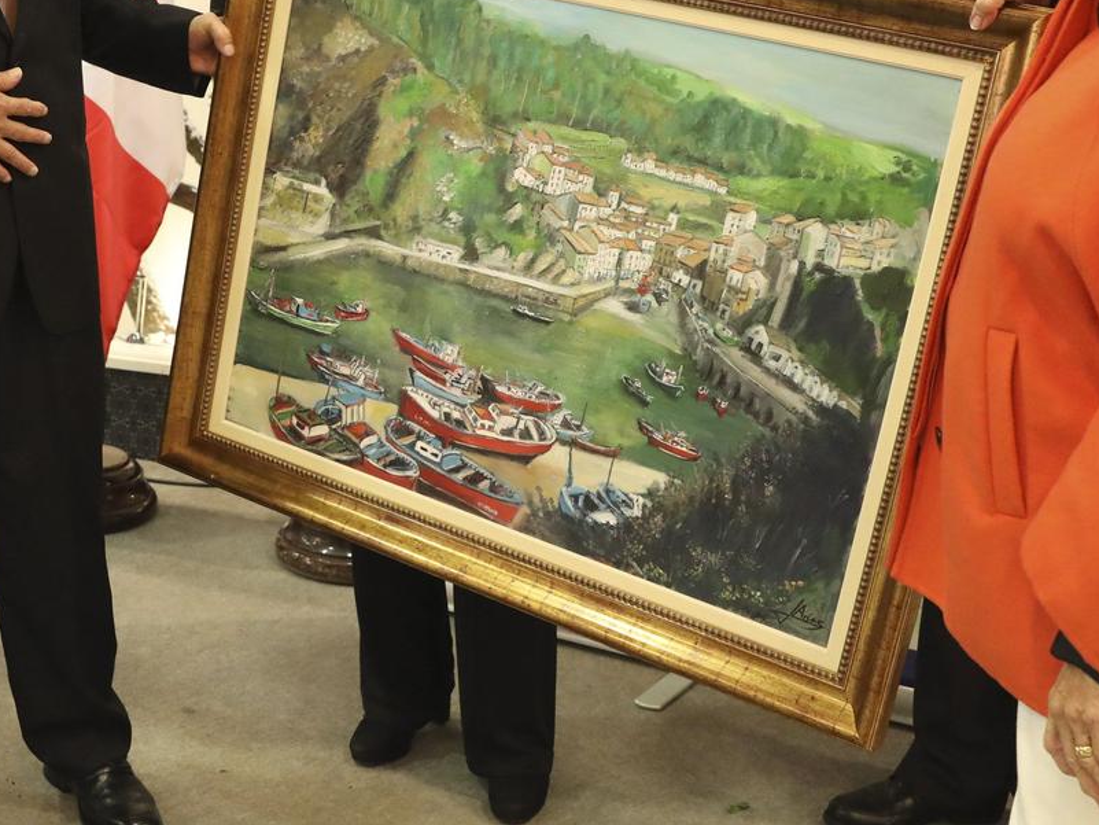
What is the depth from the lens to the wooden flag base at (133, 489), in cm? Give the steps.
Edges: (117, 446), (115, 533)
True size across the view ≈ 21.1 cm
Apparent size = sqrt((117 - 115)^2 + (533 - 446)^2) = 87 px
Focal length ≈ 1710 px
Depth = focal length * true size / apparent size = 1710 * 21.1 / 87 = 414.7 cm
